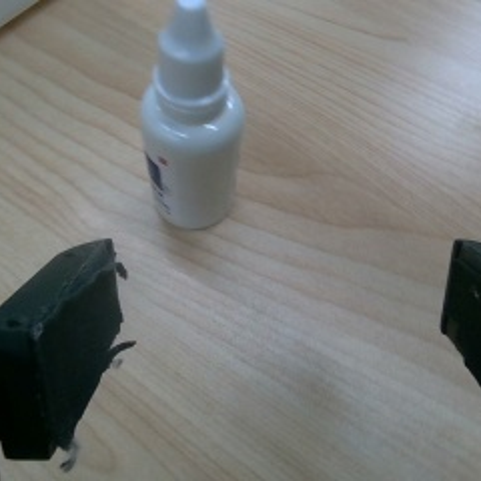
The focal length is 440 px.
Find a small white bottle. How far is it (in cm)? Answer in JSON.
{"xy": [191, 109], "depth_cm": 11.3}
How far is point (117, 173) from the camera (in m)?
0.17
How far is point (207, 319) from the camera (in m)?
0.15
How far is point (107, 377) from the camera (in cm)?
13.7
